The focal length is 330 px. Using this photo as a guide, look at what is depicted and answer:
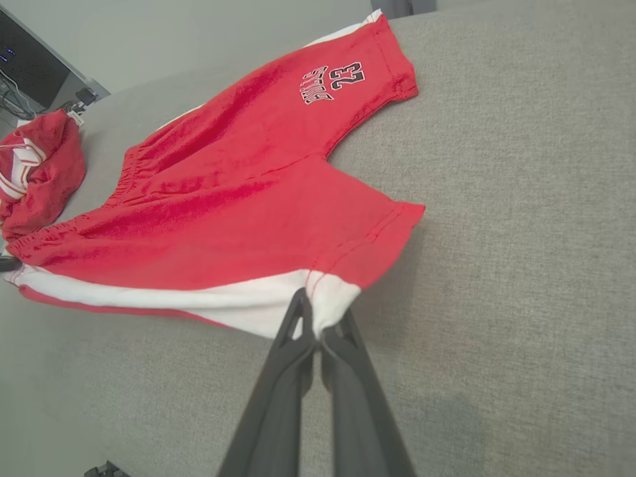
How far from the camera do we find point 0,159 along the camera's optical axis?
439mm

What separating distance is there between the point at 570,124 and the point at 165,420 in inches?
14.13

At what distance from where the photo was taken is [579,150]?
20.4cm

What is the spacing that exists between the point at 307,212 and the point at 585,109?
0.195m

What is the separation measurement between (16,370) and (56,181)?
24.2cm

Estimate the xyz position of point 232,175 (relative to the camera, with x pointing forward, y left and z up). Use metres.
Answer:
(0.298, 0.077, 0.056)

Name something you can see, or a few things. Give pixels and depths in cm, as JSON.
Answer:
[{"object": "garment", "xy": [232, 211], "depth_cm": 27.4}]

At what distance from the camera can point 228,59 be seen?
459 mm

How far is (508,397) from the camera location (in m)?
0.163

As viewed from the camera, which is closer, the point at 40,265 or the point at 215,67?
the point at 40,265

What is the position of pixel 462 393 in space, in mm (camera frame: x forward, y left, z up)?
(171, -79, -85)

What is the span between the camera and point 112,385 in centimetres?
28.2

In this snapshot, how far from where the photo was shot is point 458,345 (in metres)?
0.181

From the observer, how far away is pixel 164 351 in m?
0.269

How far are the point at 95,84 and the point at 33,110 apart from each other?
3.408ft

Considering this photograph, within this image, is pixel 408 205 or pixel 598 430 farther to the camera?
pixel 408 205

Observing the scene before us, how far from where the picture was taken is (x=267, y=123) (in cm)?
31.6

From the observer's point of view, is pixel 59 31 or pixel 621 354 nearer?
pixel 621 354
